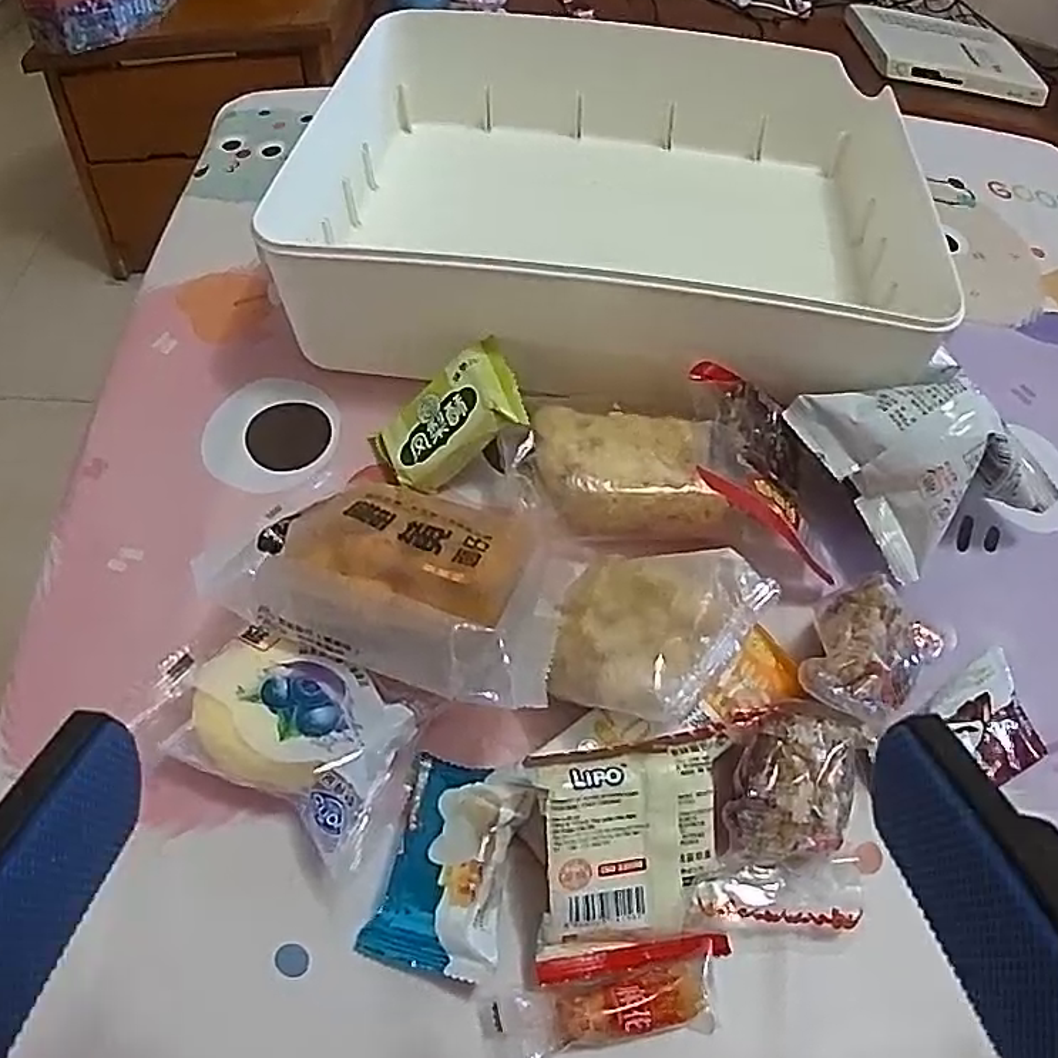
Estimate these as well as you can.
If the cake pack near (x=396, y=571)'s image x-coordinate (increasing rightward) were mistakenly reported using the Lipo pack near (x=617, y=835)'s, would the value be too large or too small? too large
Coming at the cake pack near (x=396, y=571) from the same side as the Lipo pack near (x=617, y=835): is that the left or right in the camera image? right
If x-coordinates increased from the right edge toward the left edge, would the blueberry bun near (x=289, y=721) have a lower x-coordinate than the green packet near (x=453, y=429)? no
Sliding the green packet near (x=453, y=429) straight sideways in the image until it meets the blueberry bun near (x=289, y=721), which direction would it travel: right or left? left
